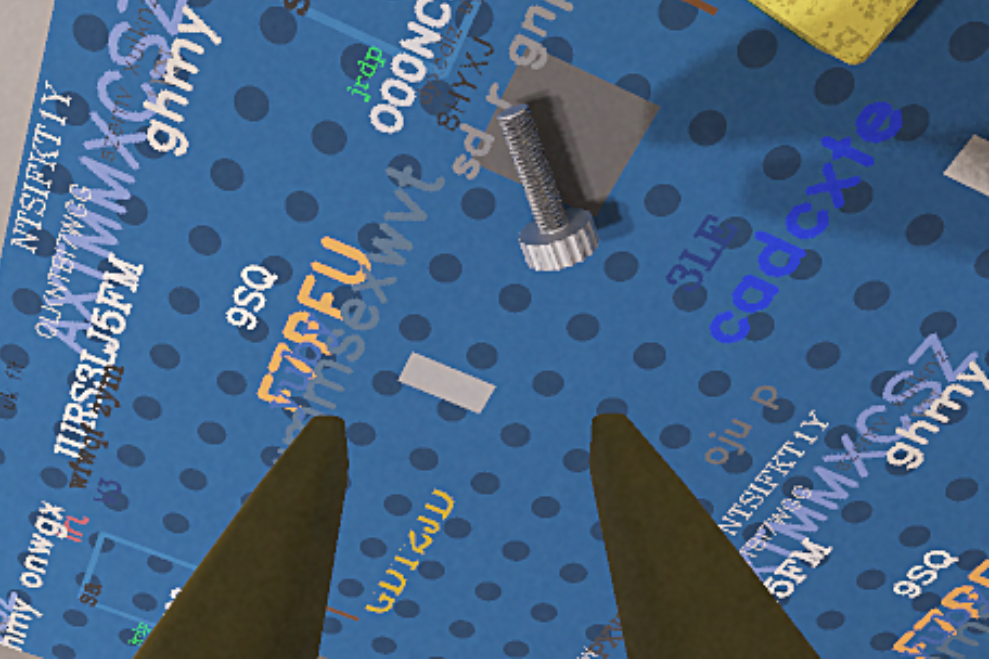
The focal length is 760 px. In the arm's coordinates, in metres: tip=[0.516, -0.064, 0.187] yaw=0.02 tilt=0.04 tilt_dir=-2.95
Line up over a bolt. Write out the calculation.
Bolt: at (554, 224)
Going straight down, the gripper lands at: (480, 177)
Offset right in the image ≈ 0.018 m
Offset up in the image ≈ -0.007 m
Image right, in the arm's axes = (cos(yaw), sin(yaw)) = (cos(0.02), sin(0.02)) = (1.000, 0.020)
Image up, in the arm's axes = (-sin(yaw), cos(yaw)) = (-0.020, 1.000)
Move = offset right × image right + offset up × image up = 0.018 × (1.000, 0.020) + (-0.007) × (-0.020, 1.000) = (0.018, -0.007) m
Target = tip + move = (0.516, -0.064) + (0.018, -0.007) = (0.534, -0.071) m
Distance to move = √(0.018² + (-0.007)²) = 0.019 m
Lined up before moving (within 0.02 m)? 0.019 < 0.02, so yes
